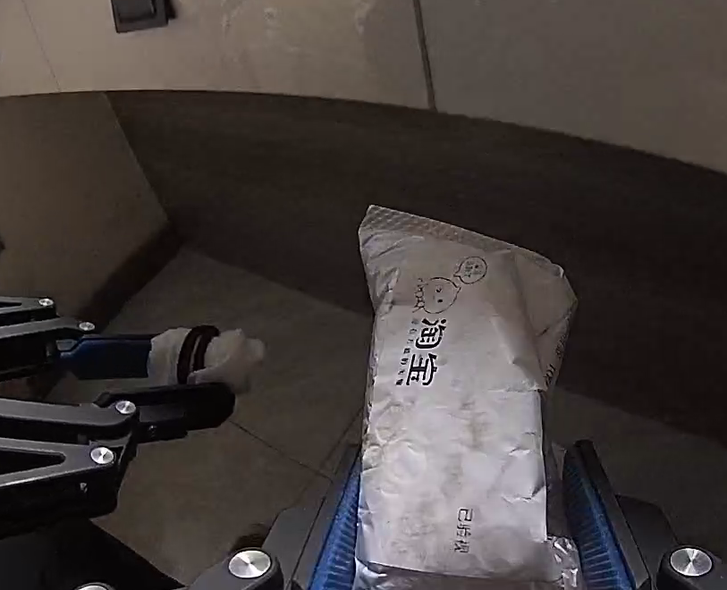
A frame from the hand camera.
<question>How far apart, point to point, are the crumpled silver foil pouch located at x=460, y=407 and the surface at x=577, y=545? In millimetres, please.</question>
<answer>35</answer>
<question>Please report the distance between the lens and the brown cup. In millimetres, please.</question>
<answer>not in frame</answer>
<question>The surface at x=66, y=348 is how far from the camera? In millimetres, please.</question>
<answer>194</answer>
